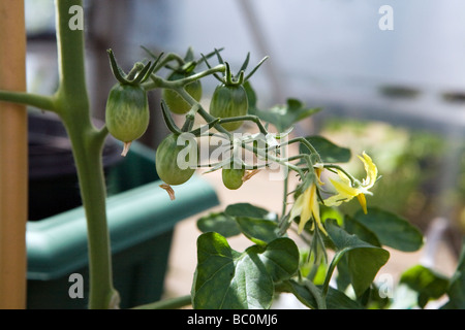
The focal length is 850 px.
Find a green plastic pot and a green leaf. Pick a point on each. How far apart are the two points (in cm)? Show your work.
Green plastic pot: pixel (127, 237), depth: about 56.4 cm
Green leaf: pixel (240, 272), depth: about 40.0 cm
Gap across the image: about 7.3 cm
Depth gap = 56.4 - 40.0 = 16.4 cm
Total distance = sqrt(gap across the image^2 + depth gap^2) = sqrt(7.3^2 + 16.4^2) = 18.0 cm
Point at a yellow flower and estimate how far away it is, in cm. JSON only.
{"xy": [308, 206], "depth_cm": 36.9}
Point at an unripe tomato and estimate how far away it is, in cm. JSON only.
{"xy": [127, 111], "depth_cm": 38.1}
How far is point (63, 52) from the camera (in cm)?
45.2
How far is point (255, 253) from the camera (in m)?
0.415
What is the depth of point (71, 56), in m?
0.452
